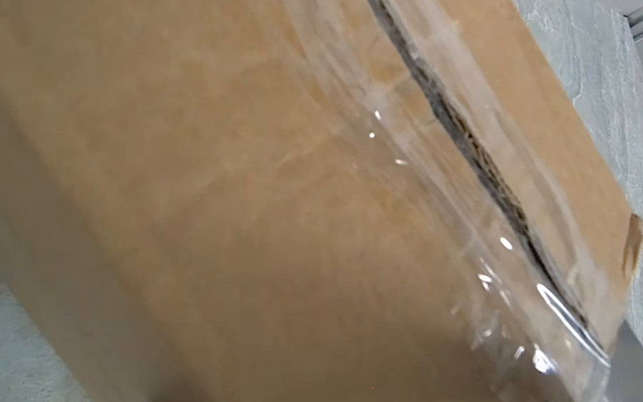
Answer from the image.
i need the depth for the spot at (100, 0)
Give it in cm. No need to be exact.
7 centimetres
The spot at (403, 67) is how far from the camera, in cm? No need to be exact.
9 centimetres
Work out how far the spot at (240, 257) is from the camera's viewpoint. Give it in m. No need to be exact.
0.08 metres
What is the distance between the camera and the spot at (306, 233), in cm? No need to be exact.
8 centimetres
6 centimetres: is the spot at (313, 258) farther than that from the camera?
Yes
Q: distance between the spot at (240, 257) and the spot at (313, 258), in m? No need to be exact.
0.01 metres
